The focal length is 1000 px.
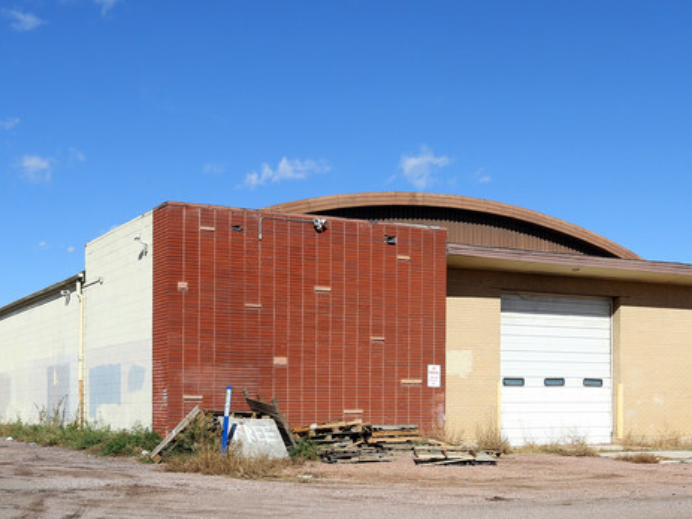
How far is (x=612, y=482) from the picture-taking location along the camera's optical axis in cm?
1723

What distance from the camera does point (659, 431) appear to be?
27378 millimetres

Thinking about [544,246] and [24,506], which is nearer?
[24,506]

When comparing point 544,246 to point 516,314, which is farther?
point 544,246

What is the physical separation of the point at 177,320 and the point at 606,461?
10044mm

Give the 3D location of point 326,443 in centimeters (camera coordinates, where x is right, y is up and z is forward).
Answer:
(-41, -395, 2134)

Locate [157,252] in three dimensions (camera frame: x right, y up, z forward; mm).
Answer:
(-4164, 145, 22751)

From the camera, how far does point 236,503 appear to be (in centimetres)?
1375

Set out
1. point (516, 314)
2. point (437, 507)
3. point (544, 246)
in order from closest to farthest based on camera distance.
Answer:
point (437, 507) < point (516, 314) < point (544, 246)

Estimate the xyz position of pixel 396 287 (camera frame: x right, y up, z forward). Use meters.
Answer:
(1.23, -0.69, 24.08)

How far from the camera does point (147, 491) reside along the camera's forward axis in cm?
1518

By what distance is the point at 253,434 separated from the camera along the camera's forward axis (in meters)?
20.0

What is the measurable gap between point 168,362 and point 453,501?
9.70 metres

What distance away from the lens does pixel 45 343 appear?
32750 millimetres

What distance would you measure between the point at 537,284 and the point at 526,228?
37.9 ft

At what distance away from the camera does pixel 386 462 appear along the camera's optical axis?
2024 centimetres

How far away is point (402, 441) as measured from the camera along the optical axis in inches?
853

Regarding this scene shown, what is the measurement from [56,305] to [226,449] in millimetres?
13974

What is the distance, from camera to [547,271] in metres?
26.0

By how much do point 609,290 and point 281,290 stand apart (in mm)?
9699

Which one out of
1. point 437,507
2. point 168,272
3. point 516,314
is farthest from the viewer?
point 516,314

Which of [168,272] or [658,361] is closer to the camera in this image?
[168,272]

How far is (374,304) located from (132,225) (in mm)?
6121
